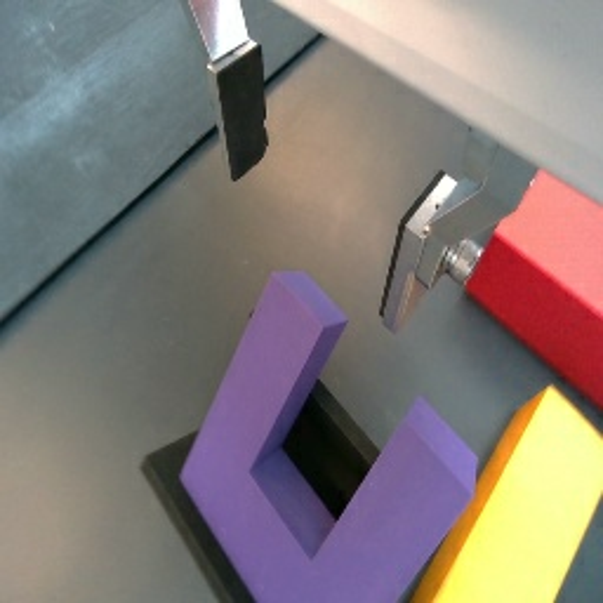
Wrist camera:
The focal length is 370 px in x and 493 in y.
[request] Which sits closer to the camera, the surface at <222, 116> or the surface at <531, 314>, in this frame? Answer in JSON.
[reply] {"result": "surface at <222, 116>"}
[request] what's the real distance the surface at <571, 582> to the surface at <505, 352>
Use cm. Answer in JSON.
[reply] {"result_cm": 10.0}
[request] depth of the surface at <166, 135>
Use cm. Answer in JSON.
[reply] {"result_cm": 30.0}
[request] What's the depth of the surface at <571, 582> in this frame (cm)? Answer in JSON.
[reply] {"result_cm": 19.4}
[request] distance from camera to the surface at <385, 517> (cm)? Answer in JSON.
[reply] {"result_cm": 14.0}
